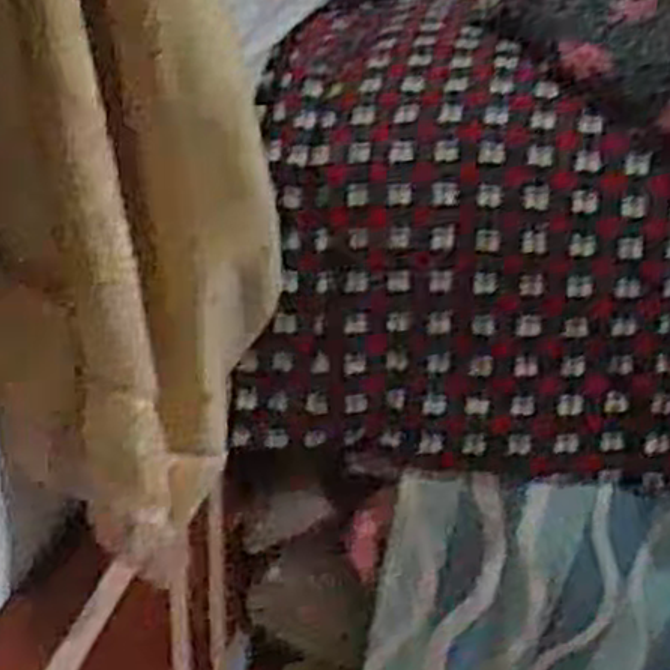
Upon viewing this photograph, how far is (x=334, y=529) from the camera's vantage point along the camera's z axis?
1297mm

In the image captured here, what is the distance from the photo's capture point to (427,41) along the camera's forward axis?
128.0 cm

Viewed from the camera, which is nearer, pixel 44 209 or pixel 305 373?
pixel 44 209

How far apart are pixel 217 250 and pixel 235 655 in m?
0.827

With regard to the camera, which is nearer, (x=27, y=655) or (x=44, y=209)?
(x=44, y=209)

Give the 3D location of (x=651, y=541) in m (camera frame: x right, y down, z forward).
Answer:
(0.335, 0.219, 1.183)

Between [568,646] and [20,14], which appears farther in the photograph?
[568,646]

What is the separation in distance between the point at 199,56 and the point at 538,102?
60.3 centimetres

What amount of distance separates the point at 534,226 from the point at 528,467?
9.99 inches

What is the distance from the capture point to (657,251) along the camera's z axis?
112.9cm

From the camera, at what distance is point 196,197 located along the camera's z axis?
68.2cm

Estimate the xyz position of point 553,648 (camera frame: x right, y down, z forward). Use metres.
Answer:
(0.247, 0.354, 1.255)

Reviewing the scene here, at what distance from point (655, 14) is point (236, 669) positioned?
91.2cm

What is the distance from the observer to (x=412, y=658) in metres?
1.293

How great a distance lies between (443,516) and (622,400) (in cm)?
23.3

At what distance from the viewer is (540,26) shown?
1291mm

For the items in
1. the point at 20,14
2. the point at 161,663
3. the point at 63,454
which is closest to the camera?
the point at 20,14

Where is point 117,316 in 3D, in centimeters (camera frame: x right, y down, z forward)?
(-13.0, -1.0, 69.3)

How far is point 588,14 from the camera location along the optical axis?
1295mm

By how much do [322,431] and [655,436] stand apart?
0.358m

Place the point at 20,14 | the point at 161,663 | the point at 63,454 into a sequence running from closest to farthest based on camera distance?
the point at 20,14 → the point at 63,454 → the point at 161,663

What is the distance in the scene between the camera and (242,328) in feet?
2.382

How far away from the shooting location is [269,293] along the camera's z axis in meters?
0.720
